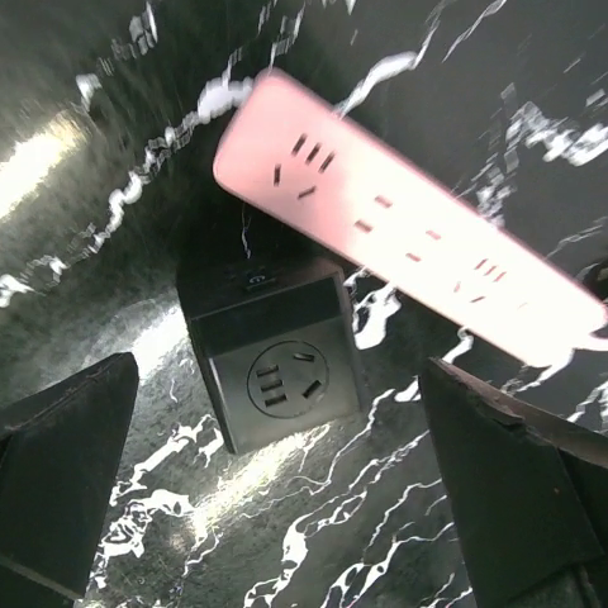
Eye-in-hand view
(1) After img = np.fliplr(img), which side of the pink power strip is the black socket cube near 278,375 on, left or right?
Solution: right
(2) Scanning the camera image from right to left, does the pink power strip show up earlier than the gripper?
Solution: yes
